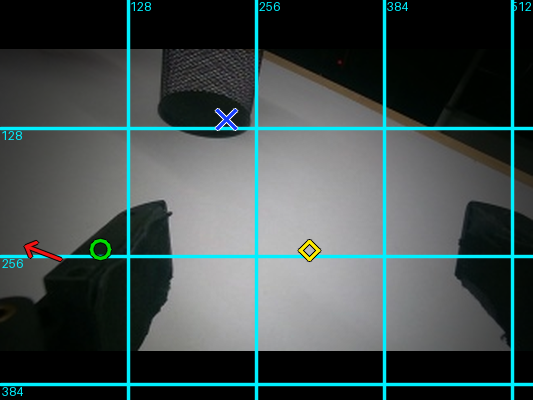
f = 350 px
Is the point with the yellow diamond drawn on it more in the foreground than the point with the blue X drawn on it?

Yes.

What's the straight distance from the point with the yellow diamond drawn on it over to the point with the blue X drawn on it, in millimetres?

roughly 140 mm

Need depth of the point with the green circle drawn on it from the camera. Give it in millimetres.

Roughly 71 mm.

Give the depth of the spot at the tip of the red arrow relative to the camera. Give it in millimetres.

Somewhere near 179 mm.

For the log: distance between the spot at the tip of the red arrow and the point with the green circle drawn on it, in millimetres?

Just about 138 mm.

